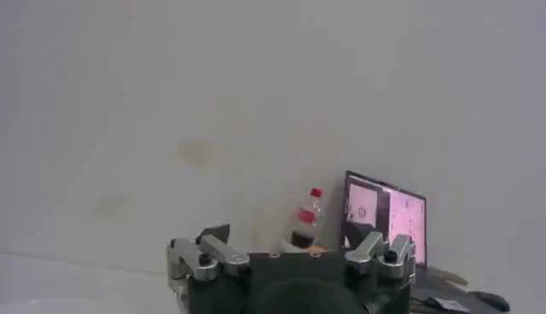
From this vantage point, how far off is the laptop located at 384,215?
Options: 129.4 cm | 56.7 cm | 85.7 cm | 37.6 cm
85.7 cm
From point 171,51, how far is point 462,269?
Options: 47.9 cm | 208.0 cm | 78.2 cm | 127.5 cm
127.5 cm
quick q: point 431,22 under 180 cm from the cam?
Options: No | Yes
Yes
